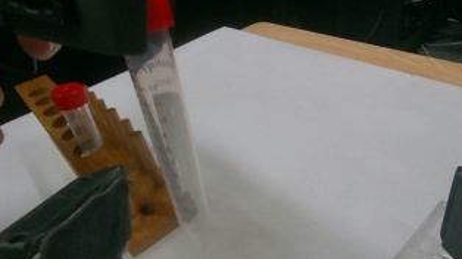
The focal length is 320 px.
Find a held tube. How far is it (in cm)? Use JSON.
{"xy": [165, 122], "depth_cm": 12.4}
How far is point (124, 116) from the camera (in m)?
0.441
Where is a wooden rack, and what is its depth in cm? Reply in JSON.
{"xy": [115, 156], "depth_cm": 22.9}
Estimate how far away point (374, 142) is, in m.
0.325
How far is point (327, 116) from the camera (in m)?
0.369
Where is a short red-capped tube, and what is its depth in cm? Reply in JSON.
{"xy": [77, 119], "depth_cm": 22.2}
